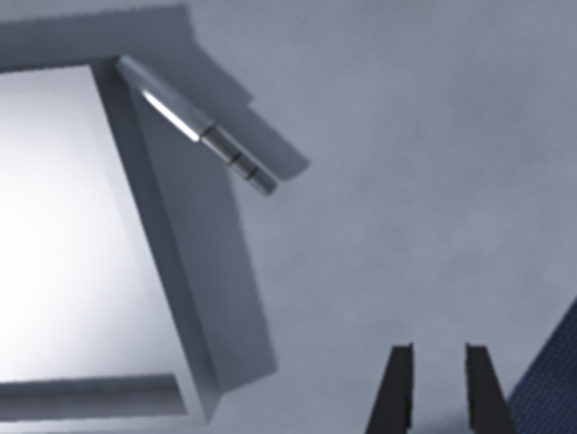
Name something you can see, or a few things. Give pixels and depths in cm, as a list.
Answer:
- plug (189, 118): 18.4 cm

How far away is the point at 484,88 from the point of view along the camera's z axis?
16.2 centimetres

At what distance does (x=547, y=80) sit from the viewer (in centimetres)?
15.6

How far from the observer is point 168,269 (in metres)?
0.214

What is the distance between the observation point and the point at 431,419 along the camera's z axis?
9.18 inches

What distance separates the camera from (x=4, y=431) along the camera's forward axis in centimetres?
26.5

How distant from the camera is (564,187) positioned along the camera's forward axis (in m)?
0.170
